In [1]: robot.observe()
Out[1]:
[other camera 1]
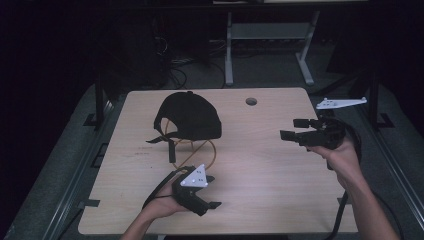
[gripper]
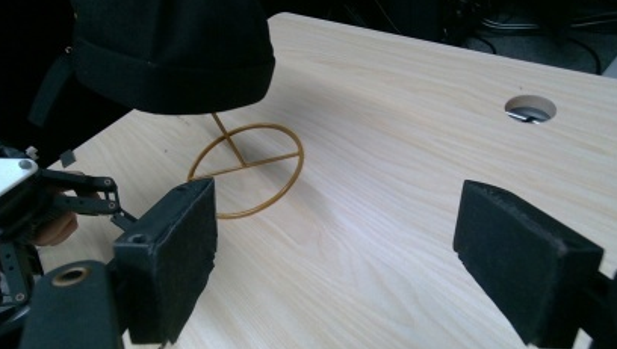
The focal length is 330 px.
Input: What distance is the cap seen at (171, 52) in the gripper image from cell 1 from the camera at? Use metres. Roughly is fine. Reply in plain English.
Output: From the lens, the cap seen at (171, 52) in the gripper image from cell 1 is about 0.22 metres away.
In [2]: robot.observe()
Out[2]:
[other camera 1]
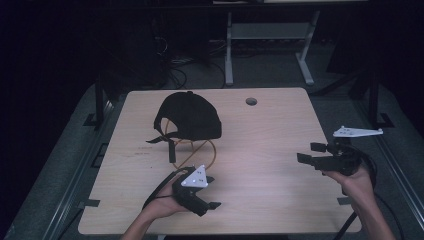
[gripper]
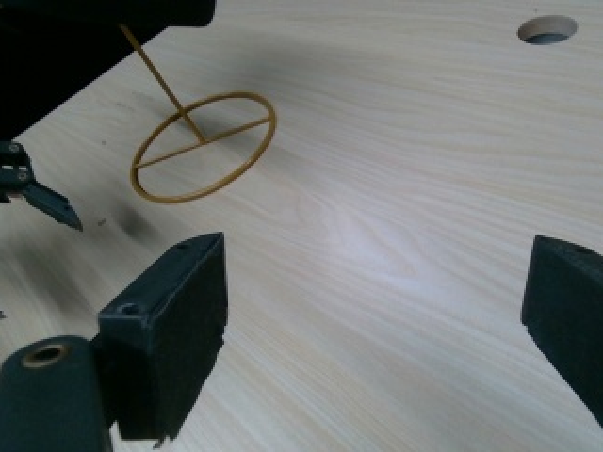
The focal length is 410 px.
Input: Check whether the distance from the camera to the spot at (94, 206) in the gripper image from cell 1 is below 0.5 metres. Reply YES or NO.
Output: YES
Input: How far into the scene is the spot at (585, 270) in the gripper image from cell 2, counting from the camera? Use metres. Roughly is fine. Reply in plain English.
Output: The spot at (585, 270) in the gripper image from cell 2 is at a depth of 0.07 metres.
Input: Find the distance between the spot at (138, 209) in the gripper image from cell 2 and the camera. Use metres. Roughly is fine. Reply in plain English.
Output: The range from the camera to the spot at (138, 209) in the gripper image from cell 2 is 0.40 metres.
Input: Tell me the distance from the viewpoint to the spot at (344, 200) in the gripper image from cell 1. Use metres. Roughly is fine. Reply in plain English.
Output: The spot at (344, 200) in the gripper image from cell 1 appears at a camera distance of 0.36 metres.
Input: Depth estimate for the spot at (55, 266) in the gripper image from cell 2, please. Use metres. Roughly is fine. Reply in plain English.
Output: Measured from the camera, the spot at (55, 266) in the gripper image from cell 2 is 0.39 metres away.
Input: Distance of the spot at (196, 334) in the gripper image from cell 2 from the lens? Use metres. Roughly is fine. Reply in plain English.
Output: Seen from the camera, the spot at (196, 334) in the gripper image from cell 2 lies at a depth of 0.08 metres.
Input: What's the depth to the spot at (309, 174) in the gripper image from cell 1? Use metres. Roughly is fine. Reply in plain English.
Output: The photo places the spot at (309, 174) in the gripper image from cell 1 at a depth of 0.39 metres.
